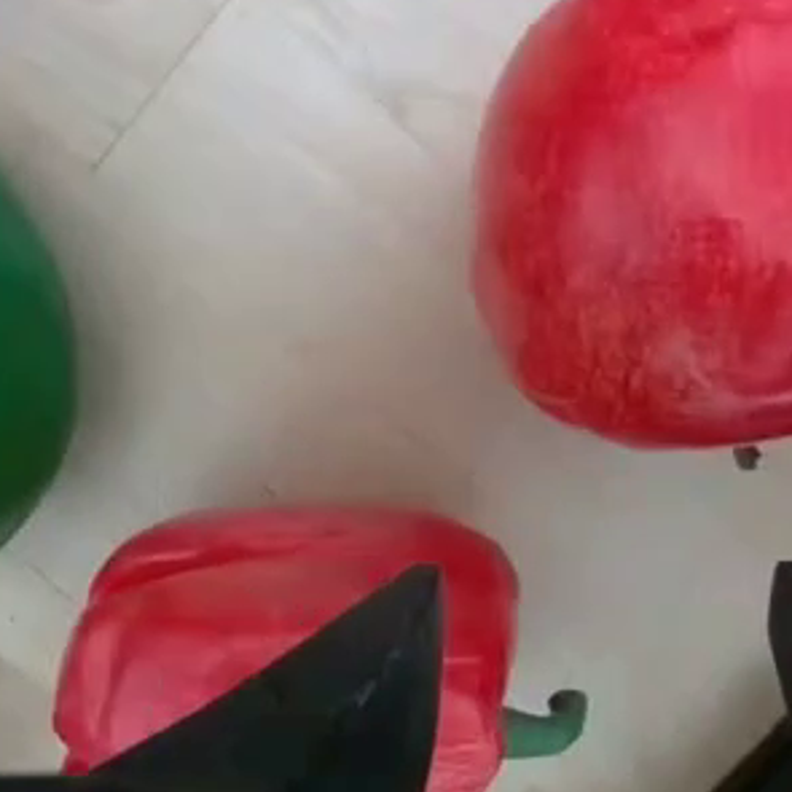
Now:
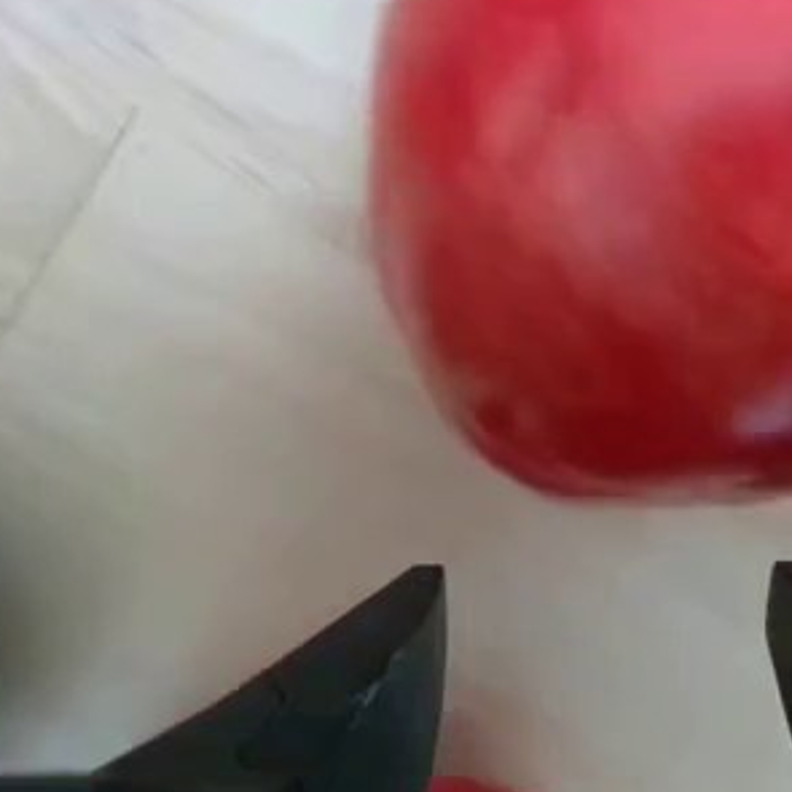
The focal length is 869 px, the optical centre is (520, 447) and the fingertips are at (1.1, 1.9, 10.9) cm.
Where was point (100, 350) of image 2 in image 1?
[191, 161]
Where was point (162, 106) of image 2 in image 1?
out of view
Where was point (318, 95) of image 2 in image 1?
out of view
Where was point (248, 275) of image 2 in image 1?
[313, 122]
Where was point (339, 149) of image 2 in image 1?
[395, 36]
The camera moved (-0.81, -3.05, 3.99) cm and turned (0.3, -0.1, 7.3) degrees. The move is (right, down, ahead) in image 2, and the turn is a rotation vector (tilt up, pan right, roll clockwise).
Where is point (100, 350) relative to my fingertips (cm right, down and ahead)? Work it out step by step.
Match in image 1: (191, 161)
Lens distortion: small
Without the rotation = (191, 161) rotated by (-0.3, 0.1, -7.3) degrees = (160, 210)
Shift in y = 210 - 350 = -140 px
Pixels from centre = 210 - 447 = -237 px
Depth = (focal length * move down - pixels from centre * move ahead) / shift = (869 * (-3.05) - (-237) * 3.99) / (-140) = (-2650.45 - (-945.63)) / (-140) = -1704.82 / (-140) = 12.2 cm
Right of the camera = (x - centre x) * depth / focal length = (100 - 520) * 12.2 / 869 = -5.9 cm
Down from the camera = (y - centre y) * depth / focal length = (350 - 447) * 12.2 / 869 = -1.4 cm
From the fingertips = (right, down, depth) - fingertips = (-5.9, -1.4, 12.2) - (1.1, 1.9, 10.9) = (-7.0, -3.3, 1.3) cm
If I closed now, would that point be between the fingertips? no
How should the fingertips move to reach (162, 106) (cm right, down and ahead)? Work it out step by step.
Match in image 1: out of view, so can't triangulate
Depth ~ 11.6 cm
Right of the camera = (x - centre x) * depth / focal length = (162 - 520) * 11.6 / 869 = -4.8 cm
Down from the camera = (y - centre y) * depth / focal length = (106 - 447) * 11.6 / 869 = -4.6 cm
From the fingertips = (right, down, depth) - fingertips = (-4.8, -4.6, 11.6) - (1.1, 1.9, 10.9) = (-5.9, -6.5, 0.7) cm
If I closed now, would that point be between the fingertips? no
